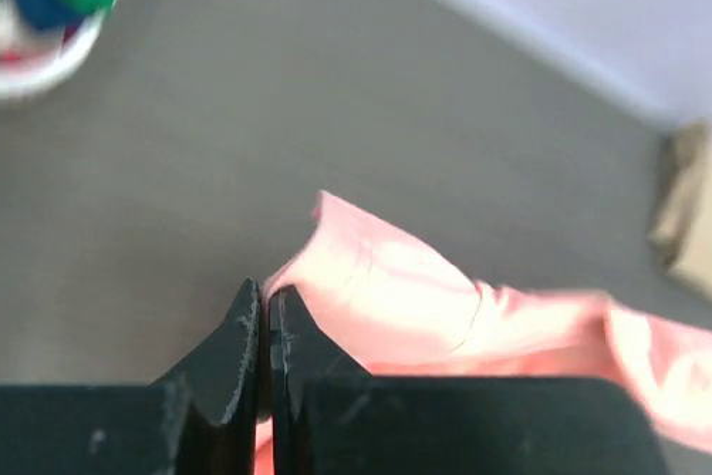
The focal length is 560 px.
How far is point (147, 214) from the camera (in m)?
0.466
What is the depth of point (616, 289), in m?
0.677
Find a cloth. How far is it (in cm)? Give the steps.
Location: (694, 233)
Opposite edges: (692, 125), (692, 286)
Apparent size = 286 - 125 = 161 px
Physical size: about 22.4 cm
Depth = focal length * physical size / apparent size = 560 * 22.4 / 161 = 77.9 cm
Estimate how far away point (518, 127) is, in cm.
67.1
